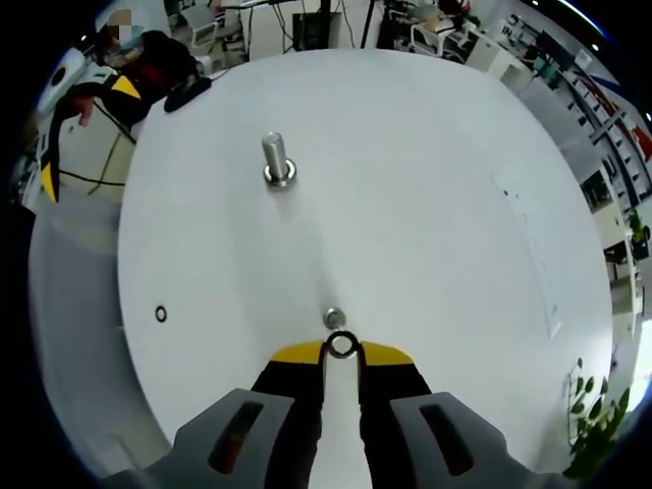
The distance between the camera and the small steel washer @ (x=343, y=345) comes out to 12.6 centimeters.
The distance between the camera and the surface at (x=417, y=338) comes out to 19.0 centimeters.
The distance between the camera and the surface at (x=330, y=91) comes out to 29.0 centimeters.
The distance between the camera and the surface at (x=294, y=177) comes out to 23.2 centimeters.
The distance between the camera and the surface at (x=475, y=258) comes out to 22.0 centimeters.
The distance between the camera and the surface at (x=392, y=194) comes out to 23.5 centimeters.
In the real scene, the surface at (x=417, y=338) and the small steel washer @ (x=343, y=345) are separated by 10.4 centimeters, point to point.
